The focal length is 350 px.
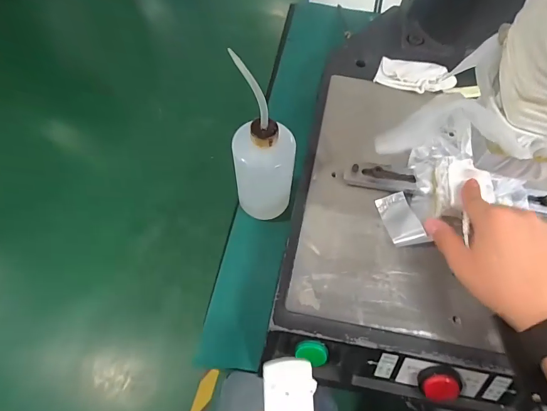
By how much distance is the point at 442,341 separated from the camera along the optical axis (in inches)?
13.81

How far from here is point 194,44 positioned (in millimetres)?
1513

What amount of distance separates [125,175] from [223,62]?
69.4cm

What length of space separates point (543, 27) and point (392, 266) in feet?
0.826

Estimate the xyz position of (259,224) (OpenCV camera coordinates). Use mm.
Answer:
(-19, 26, 491)

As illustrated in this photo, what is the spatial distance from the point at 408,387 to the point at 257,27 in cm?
153.1

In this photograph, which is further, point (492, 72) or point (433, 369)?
point (433, 369)

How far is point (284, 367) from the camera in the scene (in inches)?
11.74

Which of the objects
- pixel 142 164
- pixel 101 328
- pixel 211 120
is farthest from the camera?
pixel 211 120

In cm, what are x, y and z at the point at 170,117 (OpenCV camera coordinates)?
(-37.9, -32.7, 133.6)

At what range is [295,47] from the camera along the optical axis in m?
0.660

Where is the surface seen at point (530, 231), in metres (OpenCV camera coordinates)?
(0.221, 0.022, 0.289)

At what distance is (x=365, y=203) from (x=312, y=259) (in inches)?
3.84

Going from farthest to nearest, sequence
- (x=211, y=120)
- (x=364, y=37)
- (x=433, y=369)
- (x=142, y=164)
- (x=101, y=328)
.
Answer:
(x=211, y=120)
(x=142, y=164)
(x=101, y=328)
(x=364, y=37)
(x=433, y=369)

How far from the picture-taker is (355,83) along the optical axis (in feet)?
1.669

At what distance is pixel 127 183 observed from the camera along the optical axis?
1.139m

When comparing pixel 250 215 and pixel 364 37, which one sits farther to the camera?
pixel 364 37

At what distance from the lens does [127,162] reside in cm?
116.6

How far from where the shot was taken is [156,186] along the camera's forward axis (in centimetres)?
118.7

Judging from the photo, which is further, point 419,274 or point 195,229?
point 195,229

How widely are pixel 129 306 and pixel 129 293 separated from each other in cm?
4.2

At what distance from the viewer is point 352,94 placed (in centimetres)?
50.2

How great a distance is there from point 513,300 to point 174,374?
1.070 m
